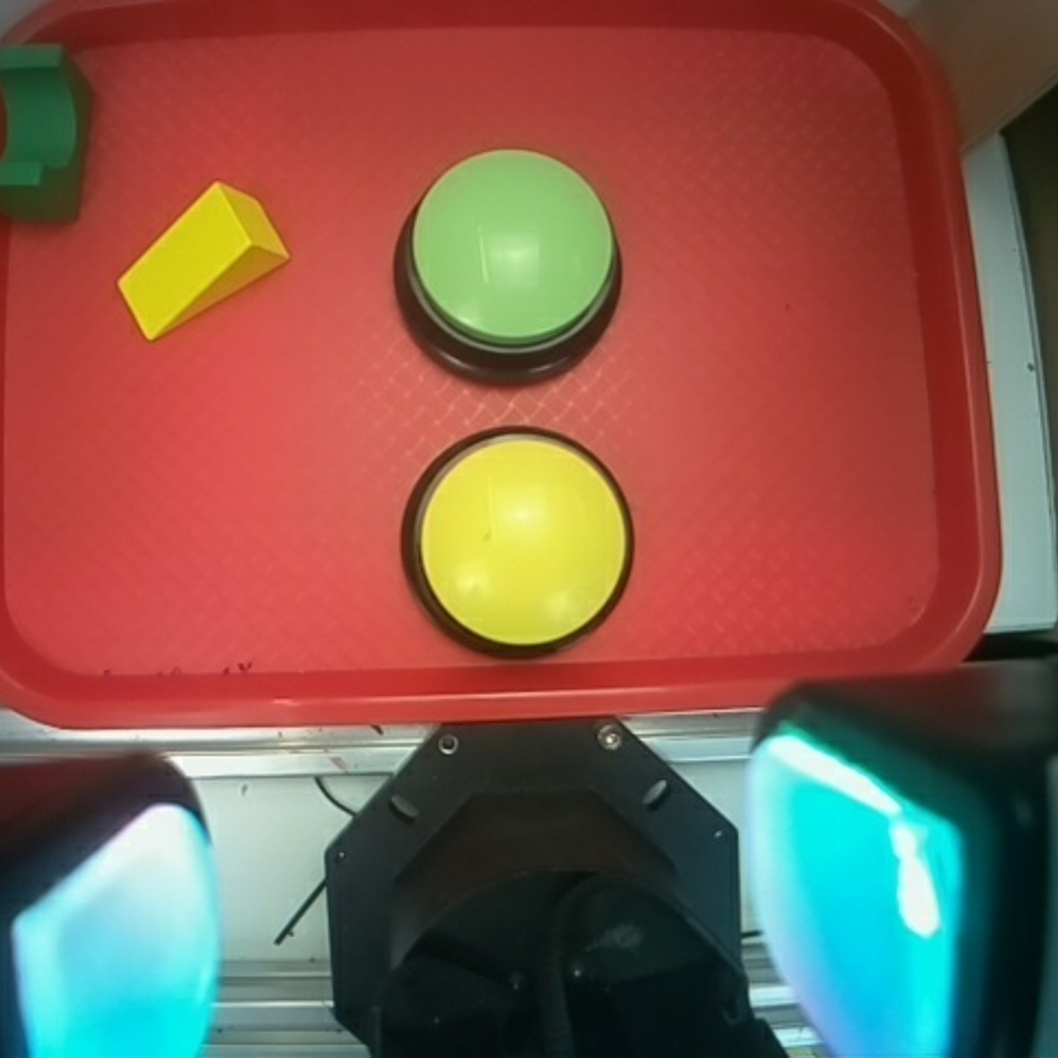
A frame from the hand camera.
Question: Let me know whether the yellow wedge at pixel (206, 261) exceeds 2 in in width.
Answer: Nope

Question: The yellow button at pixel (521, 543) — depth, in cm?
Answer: 25.1 cm

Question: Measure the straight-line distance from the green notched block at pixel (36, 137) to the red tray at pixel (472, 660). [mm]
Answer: 279 mm

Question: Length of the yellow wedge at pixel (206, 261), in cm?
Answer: 6.7 cm

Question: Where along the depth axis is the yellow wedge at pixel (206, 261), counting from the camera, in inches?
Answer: 10.9 in

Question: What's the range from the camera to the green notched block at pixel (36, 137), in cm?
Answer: 28.3 cm

